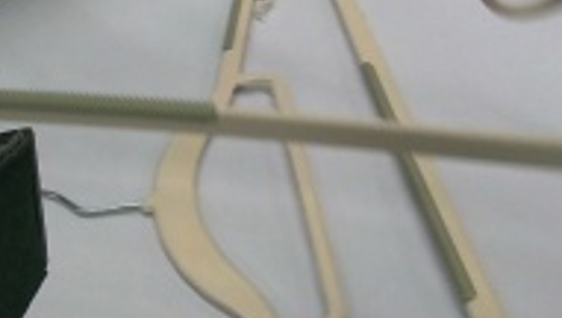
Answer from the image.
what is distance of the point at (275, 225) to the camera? The camera's distance to the point at (275, 225) comes out to 28.2 centimetres.
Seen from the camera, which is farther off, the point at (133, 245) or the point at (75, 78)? Of the point at (133, 245) and the point at (75, 78), the more distant from the viewpoint is the point at (75, 78).
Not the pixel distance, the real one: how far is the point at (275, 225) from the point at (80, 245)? A straight line from the point at (275, 225) to the point at (80, 245) would be 8.4 centimetres long.
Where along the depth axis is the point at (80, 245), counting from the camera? The point at (80, 245) has a depth from the camera of 27.5 centimetres.
